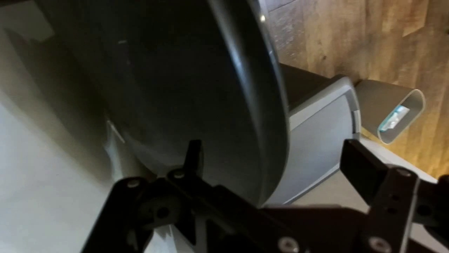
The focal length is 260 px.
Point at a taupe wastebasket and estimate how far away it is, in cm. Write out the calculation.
Location: (375, 100)
Edge pixels: (380, 140), (392, 84)
Apparent size = sqrt((392 - 380)^2 + (140 - 84)^2) = 57 px
Actual size ≈ 30.8 cm
Depth = focal length * actual size / apparent size = 260 * 30.8 / 57 = 140.5 cm
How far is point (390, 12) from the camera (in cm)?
133.3
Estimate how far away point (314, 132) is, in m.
0.57
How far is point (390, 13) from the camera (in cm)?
133.9
